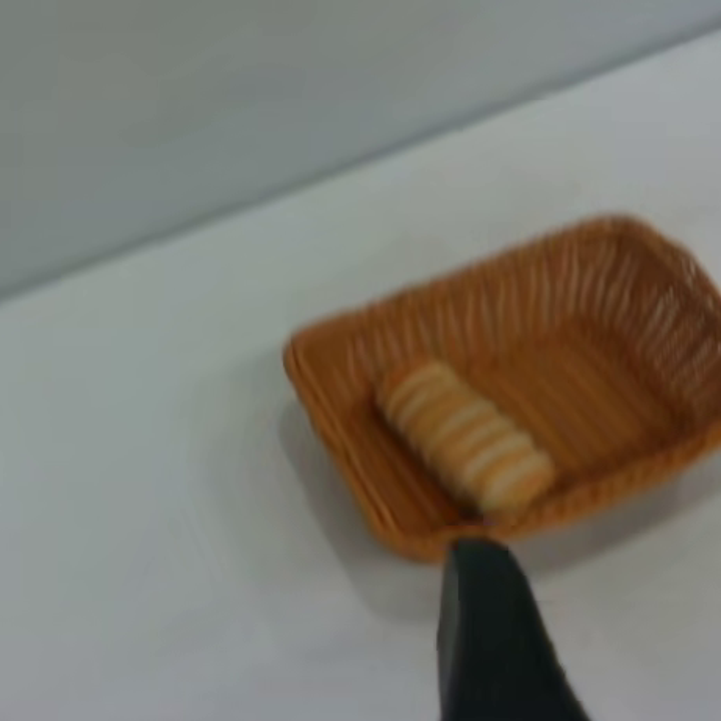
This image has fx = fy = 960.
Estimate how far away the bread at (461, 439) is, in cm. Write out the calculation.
Actual size ≈ 6.3 cm
Endpoints: (430, 470), (496, 405)
Size in the image = √((496 - 430)² + (470 - 405)²) = 93 px
Depth = focal length · actual size / size in the image = 960 · 6.3 / 93 = 65.0 cm
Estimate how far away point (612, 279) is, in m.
0.73
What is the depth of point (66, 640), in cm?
62.9
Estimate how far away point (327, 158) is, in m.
0.91
